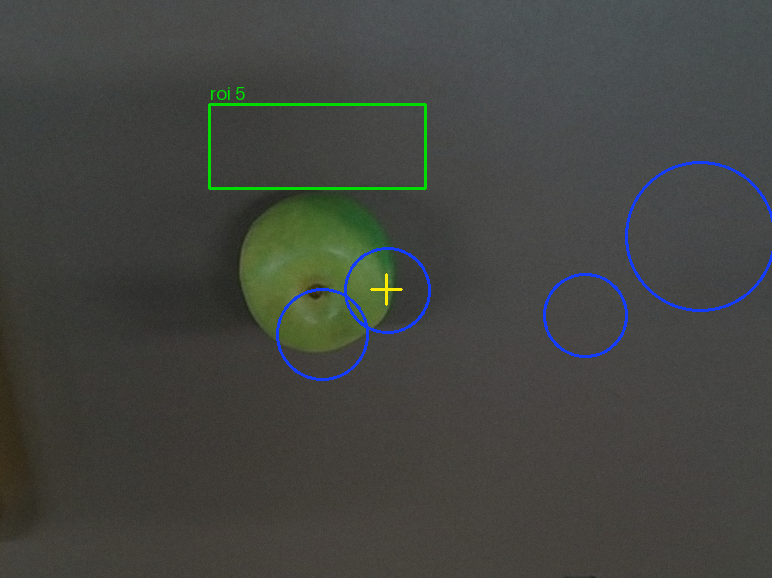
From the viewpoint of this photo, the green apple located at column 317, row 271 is 34.7 centimeters away.
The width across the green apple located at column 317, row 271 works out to 7.7 centimeters.
